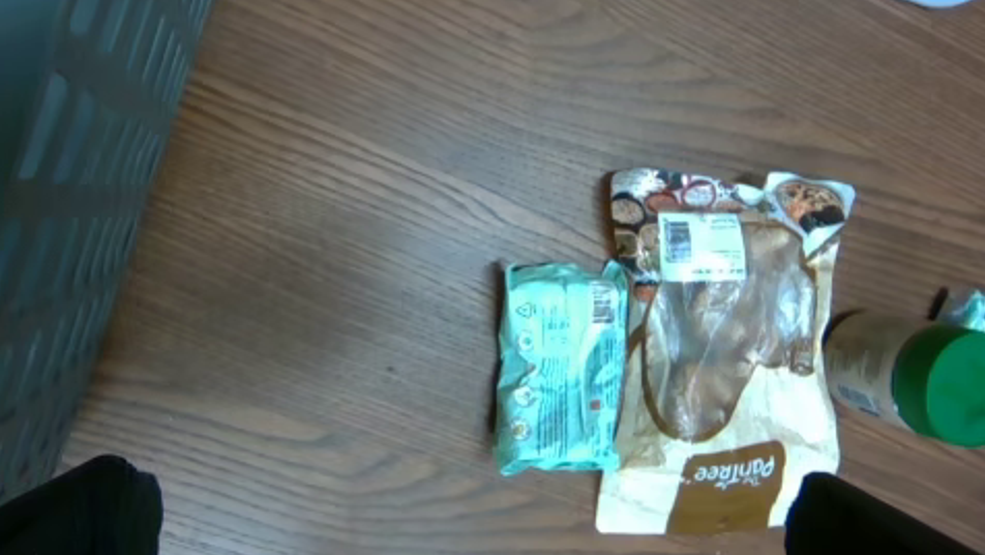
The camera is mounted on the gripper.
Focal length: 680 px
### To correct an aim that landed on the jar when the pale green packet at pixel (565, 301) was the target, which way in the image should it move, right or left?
left

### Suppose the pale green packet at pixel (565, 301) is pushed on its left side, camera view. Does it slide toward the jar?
yes

